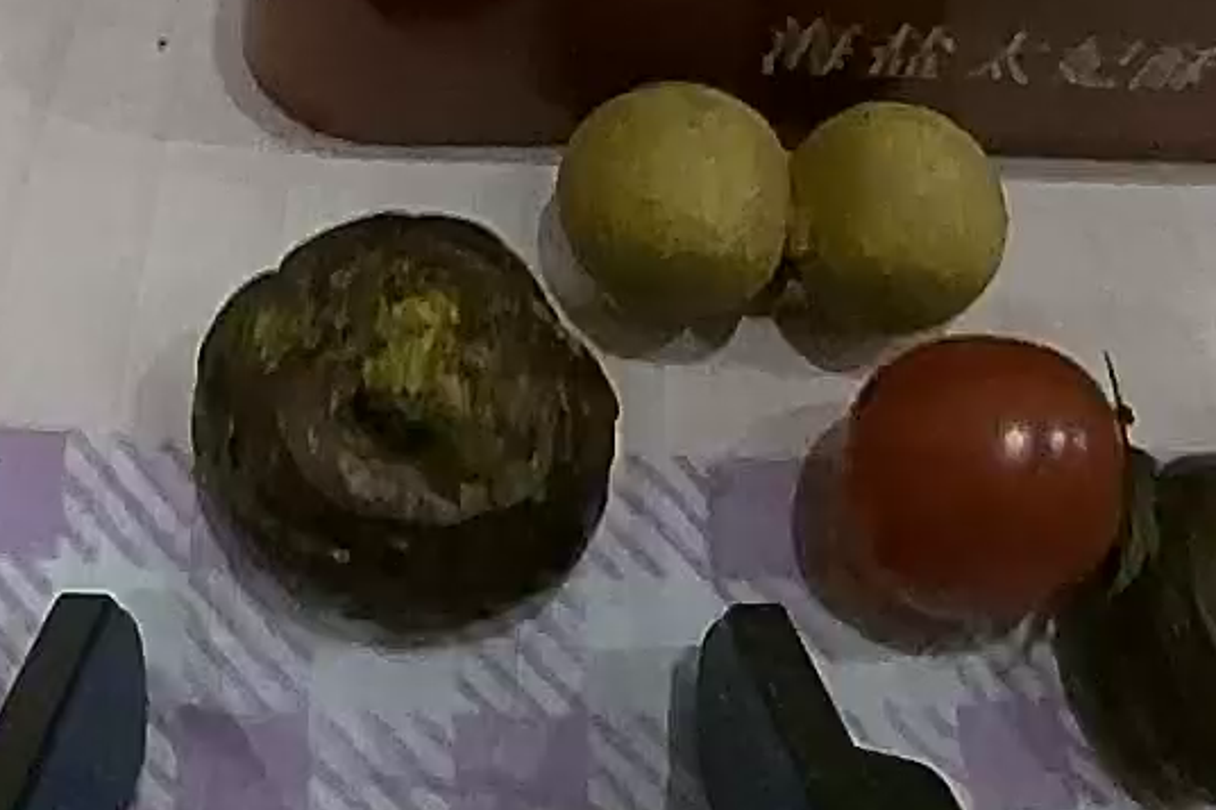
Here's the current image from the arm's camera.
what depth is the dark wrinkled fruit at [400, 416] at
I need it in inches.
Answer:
4.5 in
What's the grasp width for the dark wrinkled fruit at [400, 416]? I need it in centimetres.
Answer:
3.5 cm
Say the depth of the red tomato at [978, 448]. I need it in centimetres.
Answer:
11.7 cm
